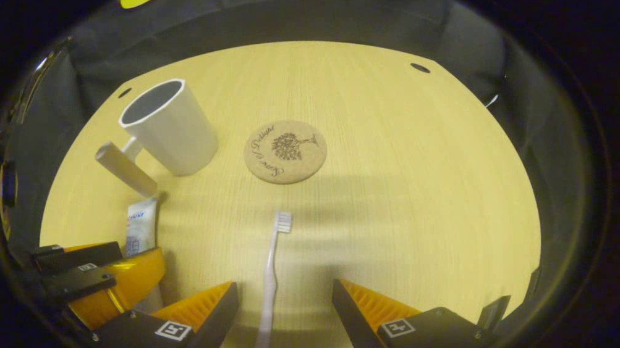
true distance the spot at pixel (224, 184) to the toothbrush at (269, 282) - 115 millimetres.
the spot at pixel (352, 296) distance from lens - 107 millimetres.
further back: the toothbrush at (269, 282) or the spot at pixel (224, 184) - The spot at pixel (224, 184).
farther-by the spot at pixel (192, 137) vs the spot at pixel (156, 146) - 30 millimetres.
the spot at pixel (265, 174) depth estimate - 192 millimetres.
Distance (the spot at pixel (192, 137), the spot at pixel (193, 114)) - 26 millimetres.
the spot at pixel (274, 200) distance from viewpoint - 182 millimetres.
